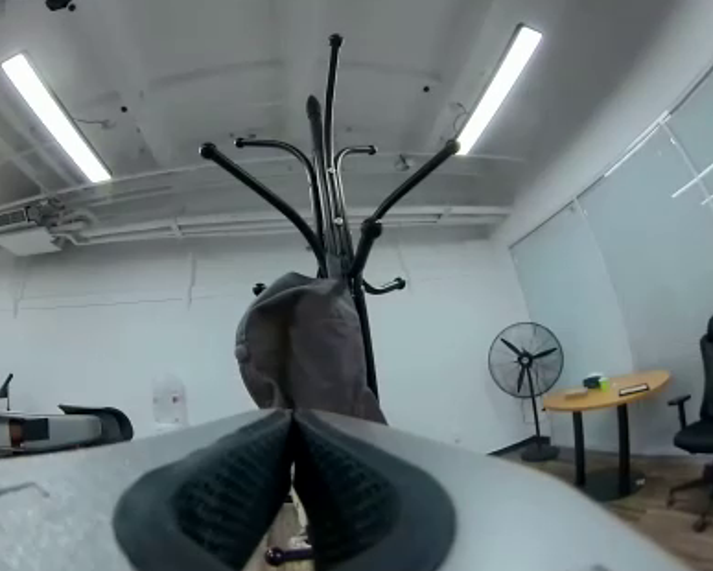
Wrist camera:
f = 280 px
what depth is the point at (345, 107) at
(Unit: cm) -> 276.5
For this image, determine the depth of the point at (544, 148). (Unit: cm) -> 278.6
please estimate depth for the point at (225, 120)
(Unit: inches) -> 98.1
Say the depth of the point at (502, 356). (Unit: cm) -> 305.1
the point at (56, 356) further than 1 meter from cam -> Yes
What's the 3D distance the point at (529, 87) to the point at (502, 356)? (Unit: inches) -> 113.2
